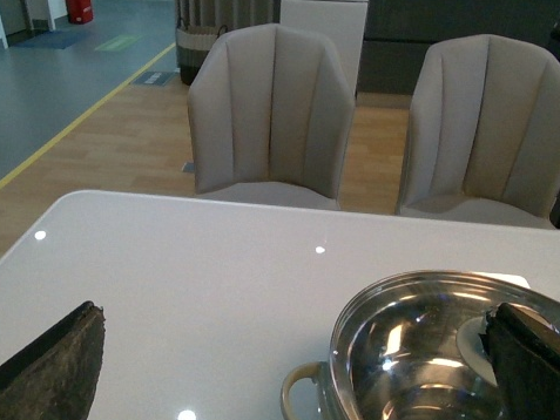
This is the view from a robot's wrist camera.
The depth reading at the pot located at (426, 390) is 45cm.
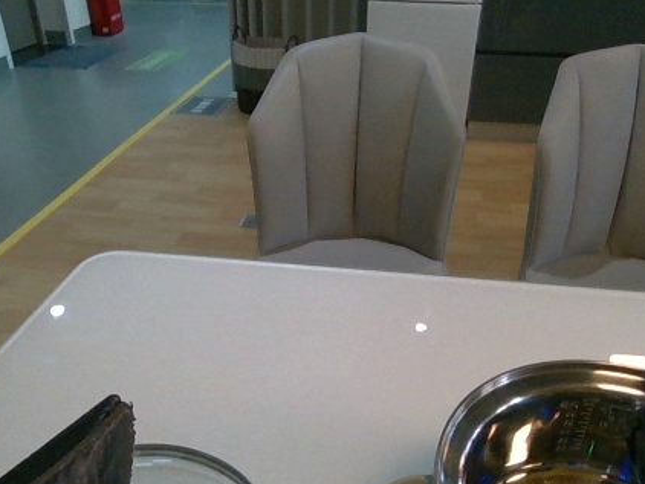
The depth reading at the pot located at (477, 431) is 39cm.
